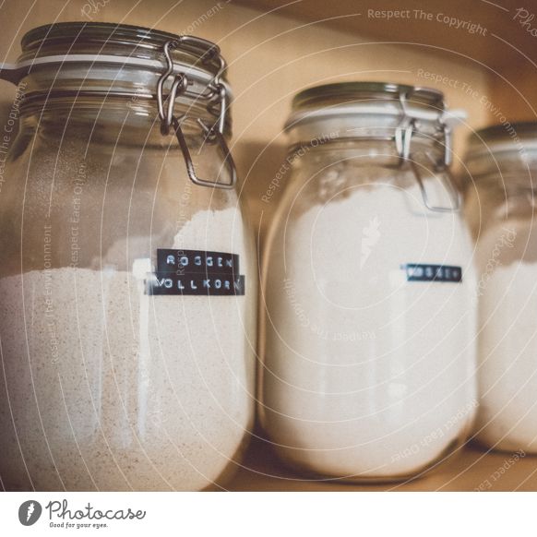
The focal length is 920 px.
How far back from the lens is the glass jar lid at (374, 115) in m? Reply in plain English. Close to 0.488 m.
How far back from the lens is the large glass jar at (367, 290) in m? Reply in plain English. Close to 0.472 m.
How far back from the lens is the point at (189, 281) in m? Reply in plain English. Close to 0.439 m.
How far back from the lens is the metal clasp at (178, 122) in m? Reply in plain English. Close to 0.454 m.
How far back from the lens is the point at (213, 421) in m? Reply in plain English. Close to 0.452 m.
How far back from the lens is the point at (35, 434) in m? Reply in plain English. Close to 0.426 m.
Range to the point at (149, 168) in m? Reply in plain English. Roughly 0.446 m from the viewpoint.
